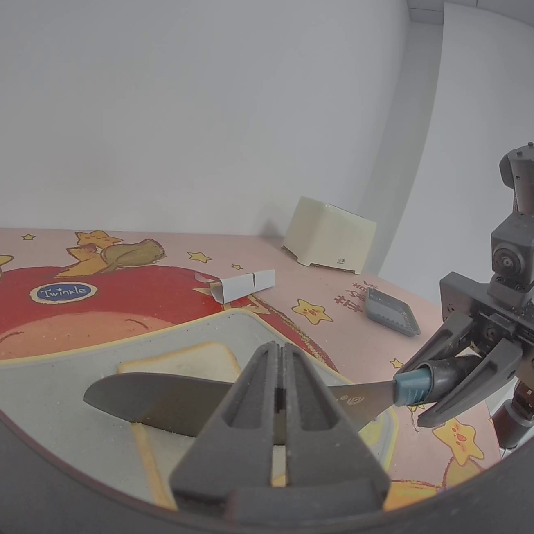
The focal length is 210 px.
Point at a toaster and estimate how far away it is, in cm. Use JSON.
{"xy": [328, 236], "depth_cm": 50.6}
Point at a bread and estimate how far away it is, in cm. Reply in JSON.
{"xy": [183, 359], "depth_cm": 13.7}
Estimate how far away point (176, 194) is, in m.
0.387
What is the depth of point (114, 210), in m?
0.302
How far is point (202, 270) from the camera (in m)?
0.305
